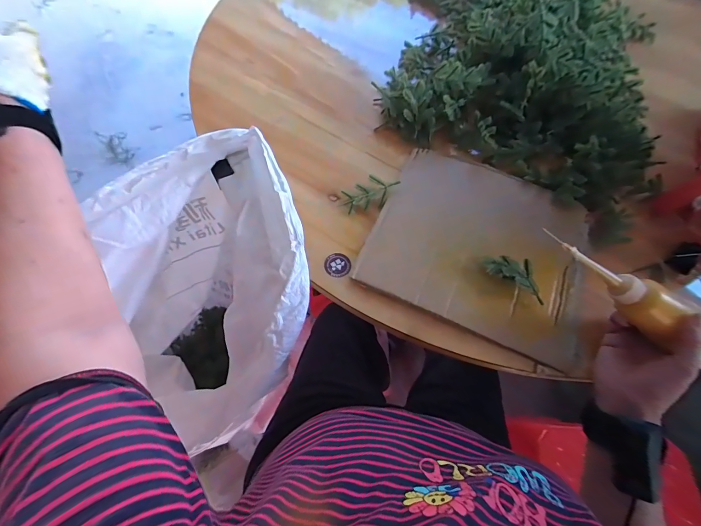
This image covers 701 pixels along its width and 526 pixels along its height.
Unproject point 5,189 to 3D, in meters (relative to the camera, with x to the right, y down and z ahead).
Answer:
(-0.266, -0.057, 0.262)

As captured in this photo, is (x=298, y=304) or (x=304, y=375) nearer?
(x=298, y=304)

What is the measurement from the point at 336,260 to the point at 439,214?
159 millimetres

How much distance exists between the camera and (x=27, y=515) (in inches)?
6.07

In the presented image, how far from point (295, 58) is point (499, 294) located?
0.536 meters

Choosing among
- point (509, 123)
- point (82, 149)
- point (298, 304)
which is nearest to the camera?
point (298, 304)

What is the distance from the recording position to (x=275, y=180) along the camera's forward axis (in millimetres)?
433

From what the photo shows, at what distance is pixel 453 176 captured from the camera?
1.665 ft

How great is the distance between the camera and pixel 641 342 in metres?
0.380

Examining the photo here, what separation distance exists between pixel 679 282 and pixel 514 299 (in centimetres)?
25.2

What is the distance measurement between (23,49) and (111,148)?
1.356 metres

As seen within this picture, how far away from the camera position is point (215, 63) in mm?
599

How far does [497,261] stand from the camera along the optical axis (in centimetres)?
42.8

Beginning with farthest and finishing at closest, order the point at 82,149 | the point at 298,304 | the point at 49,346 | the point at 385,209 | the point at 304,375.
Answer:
the point at 82,149, the point at 304,375, the point at 385,209, the point at 298,304, the point at 49,346

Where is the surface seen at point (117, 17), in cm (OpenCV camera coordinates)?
(-124.8, -131.9, 182.3)

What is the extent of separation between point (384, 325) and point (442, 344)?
7.2cm

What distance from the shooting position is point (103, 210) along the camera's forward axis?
46.2 centimetres

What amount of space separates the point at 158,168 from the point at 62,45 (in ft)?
6.247

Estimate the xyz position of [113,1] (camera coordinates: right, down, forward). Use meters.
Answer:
(-1.315, -1.450, 1.884)

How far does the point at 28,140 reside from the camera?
0.277 metres

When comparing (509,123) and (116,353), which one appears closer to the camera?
(116,353)

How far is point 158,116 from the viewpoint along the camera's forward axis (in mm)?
1530
